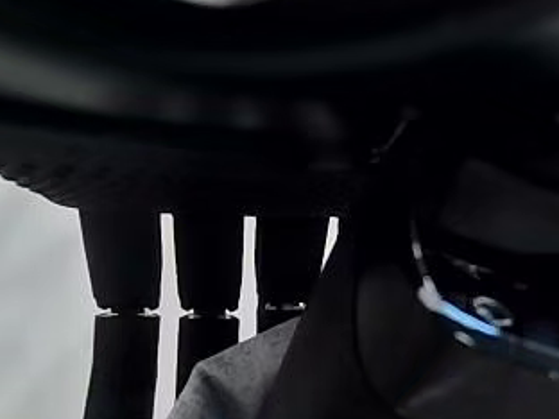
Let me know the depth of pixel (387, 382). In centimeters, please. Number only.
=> 5.9
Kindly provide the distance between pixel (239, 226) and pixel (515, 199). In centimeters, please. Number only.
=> 8.2
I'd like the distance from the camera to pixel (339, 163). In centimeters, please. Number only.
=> 7.1
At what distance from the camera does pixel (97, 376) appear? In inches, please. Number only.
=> 5.4
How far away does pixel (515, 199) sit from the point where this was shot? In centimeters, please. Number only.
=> 6.4
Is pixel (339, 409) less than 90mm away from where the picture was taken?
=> yes
